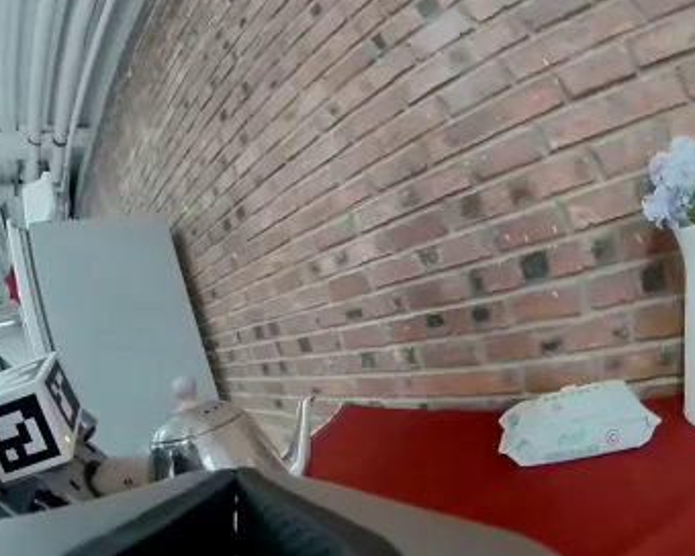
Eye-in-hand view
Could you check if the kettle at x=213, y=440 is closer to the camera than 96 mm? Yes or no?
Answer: No
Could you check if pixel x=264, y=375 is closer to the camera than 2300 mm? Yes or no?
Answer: Yes
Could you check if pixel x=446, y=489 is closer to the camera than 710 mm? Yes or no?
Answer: Yes
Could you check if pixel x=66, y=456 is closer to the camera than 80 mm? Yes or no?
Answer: No
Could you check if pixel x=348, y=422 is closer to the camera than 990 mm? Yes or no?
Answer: Yes
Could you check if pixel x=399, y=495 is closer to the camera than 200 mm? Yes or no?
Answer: No
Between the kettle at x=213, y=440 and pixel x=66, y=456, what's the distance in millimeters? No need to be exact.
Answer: About 115 mm, straight-line.
